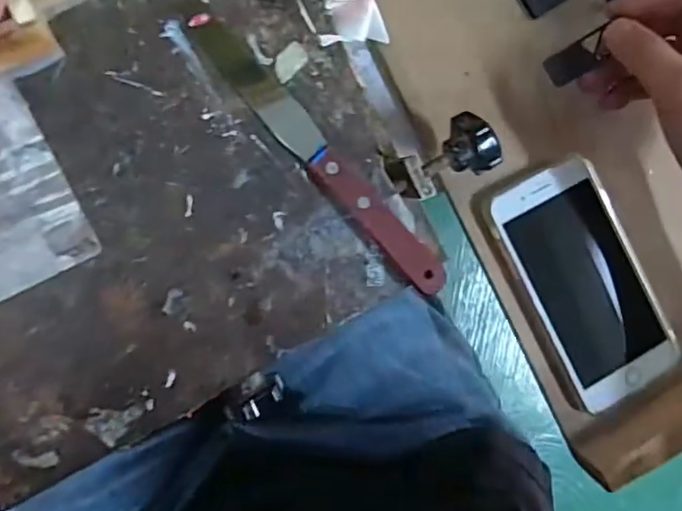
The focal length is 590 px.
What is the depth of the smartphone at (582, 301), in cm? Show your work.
Opposite edges: (530, 173), (639, 390)
True size across the view ≈ 16.1 cm
Size in the image = √((639 - 530)² + (390 - 173)²) = 243 px
Distance = focal length · true size / size in the image = 590 · 16.1 / 243 = 39.1 cm
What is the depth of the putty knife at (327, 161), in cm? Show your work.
Opposite edges: (195, 17), (439, 291)
True size across the view ≈ 18.7 cm
Size in the image = √((439 - 195)² + (291 - 17)²) = 367 px
Distance = focal length · true size / size in the image = 590 · 18.7 / 367 = 30.1 cm
